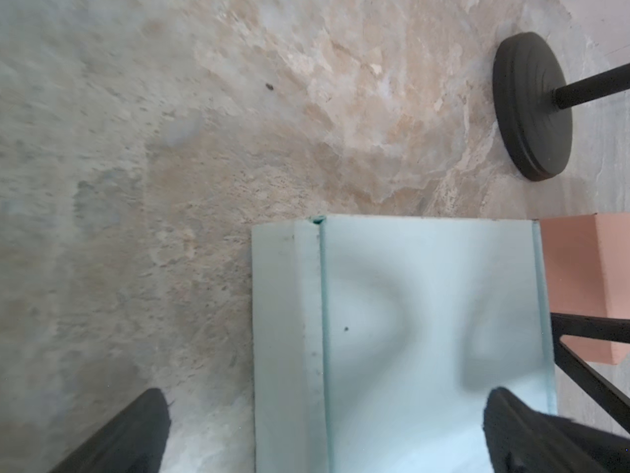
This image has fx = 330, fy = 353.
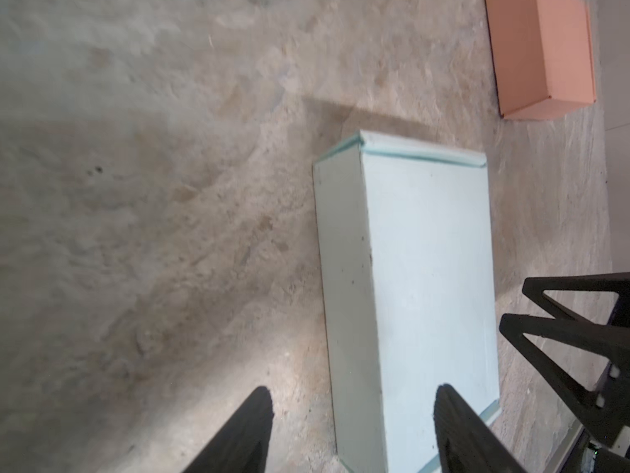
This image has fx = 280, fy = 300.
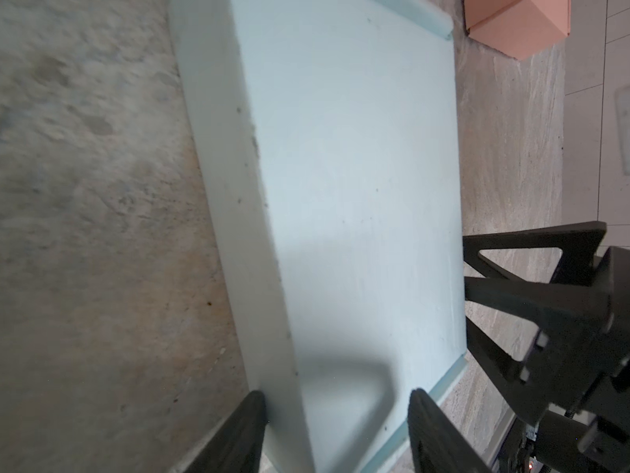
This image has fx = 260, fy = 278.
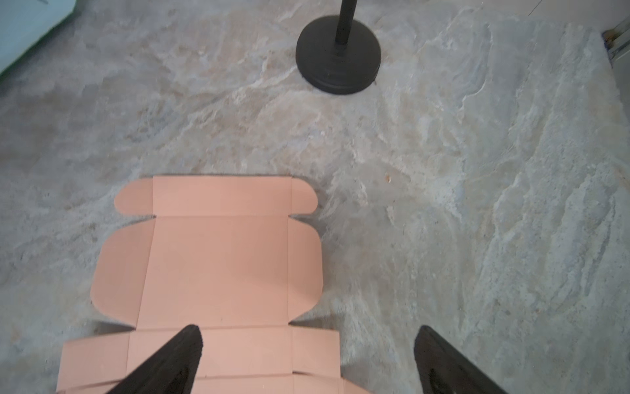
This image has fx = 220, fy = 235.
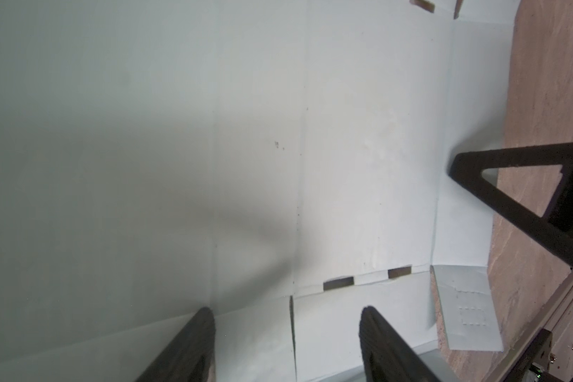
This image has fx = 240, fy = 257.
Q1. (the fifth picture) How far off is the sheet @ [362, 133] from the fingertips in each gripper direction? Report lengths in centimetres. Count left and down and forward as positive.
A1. (-4.1, -5.4, +5.9)

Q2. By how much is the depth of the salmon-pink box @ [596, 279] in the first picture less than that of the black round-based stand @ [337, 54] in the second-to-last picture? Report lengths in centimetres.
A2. 4.3

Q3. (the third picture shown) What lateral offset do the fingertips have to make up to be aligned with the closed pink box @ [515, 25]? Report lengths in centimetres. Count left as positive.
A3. -14.5

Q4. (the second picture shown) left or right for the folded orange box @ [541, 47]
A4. right

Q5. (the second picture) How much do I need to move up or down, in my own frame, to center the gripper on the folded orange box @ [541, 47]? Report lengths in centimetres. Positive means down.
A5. -11.7

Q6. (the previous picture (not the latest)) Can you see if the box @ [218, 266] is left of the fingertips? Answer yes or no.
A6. Yes

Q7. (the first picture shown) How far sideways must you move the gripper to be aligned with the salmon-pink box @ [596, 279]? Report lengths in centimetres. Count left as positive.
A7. -20.1

